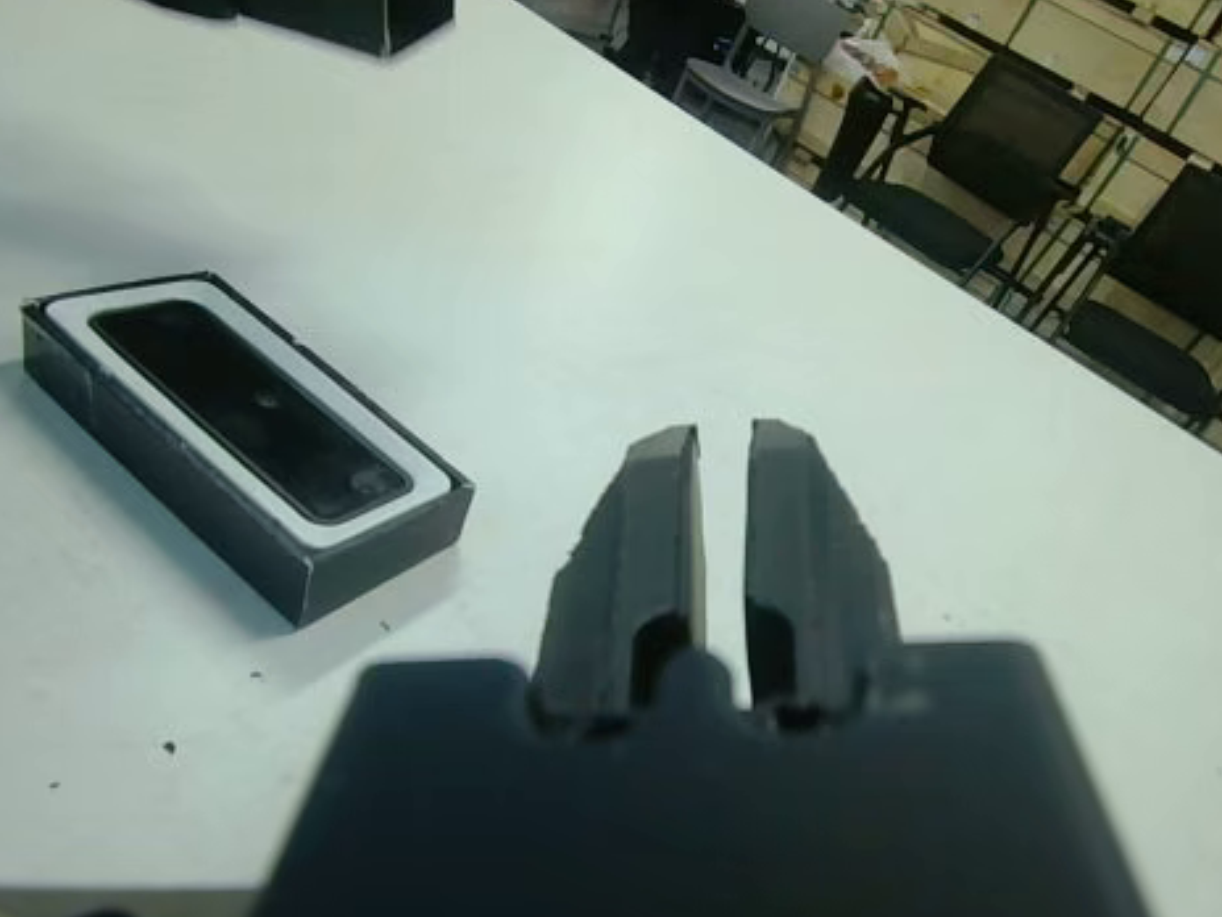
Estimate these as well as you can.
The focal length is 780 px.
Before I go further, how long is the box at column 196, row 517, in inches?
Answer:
It's about 4.3 inches long.
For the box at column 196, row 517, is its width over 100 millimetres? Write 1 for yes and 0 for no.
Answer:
0
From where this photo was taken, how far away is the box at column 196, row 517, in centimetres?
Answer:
Roughly 17.8 centimetres from the viewpoint.
